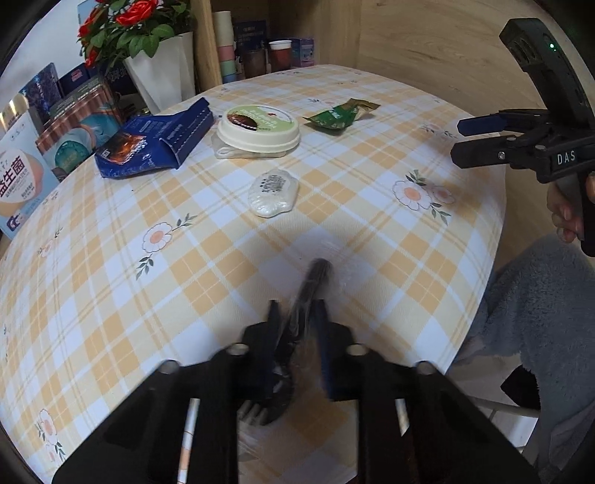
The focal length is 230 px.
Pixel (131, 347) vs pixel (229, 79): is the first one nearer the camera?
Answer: yes
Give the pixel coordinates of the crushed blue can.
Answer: not in view
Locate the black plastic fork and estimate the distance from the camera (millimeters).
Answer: (316, 275), 144 mm
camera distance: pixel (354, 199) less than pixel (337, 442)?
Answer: no
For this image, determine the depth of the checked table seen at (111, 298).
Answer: about 135 mm
